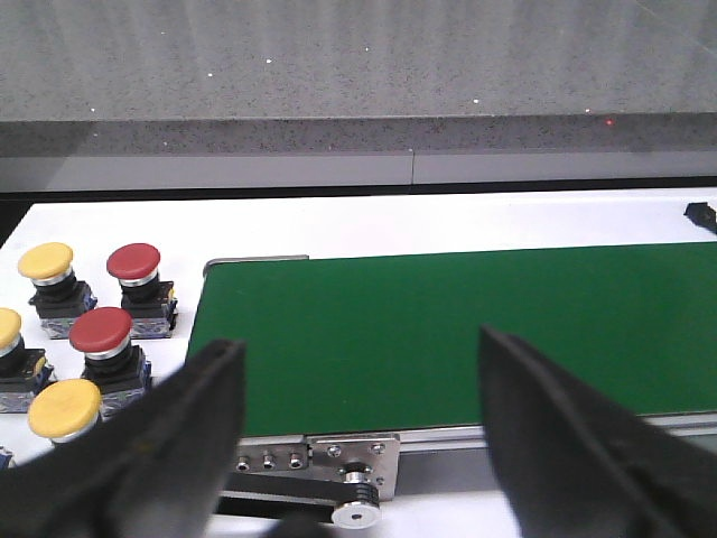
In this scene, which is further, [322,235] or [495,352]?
[322,235]

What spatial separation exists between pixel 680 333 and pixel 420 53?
458 mm

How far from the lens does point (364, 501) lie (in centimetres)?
30.1

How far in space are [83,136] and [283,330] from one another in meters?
0.340

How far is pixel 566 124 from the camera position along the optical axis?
555 mm

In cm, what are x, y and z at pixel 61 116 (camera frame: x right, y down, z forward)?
(-29.6, -12.7, 54.9)

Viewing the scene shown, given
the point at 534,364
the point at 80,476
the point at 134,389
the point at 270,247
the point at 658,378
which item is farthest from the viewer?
the point at 270,247

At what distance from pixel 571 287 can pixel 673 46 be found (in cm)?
47.8

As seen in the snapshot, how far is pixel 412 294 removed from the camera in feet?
1.281

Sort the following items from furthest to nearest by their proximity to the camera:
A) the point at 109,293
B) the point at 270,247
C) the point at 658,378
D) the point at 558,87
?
the point at 558,87, the point at 270,247, the point at 109,293, the point at 658,378

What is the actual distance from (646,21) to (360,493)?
2.510ft

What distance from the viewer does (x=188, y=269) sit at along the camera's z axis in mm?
515

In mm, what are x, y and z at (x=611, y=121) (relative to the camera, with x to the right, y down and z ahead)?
(252, -123, 555)

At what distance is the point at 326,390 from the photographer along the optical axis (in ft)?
1.073

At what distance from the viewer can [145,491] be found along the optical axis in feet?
0.240

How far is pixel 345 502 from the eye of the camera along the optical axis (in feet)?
0.986

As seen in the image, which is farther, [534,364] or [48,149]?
[48,149]

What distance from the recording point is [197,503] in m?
0.088

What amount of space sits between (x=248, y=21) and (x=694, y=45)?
59.1 cm

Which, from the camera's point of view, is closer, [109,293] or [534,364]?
[534,364]

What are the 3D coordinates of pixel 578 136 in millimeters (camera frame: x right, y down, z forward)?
(224, -110, 566)

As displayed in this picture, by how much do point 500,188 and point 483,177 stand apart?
0.082 feet

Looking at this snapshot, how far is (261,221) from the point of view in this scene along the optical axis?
1.880 feet
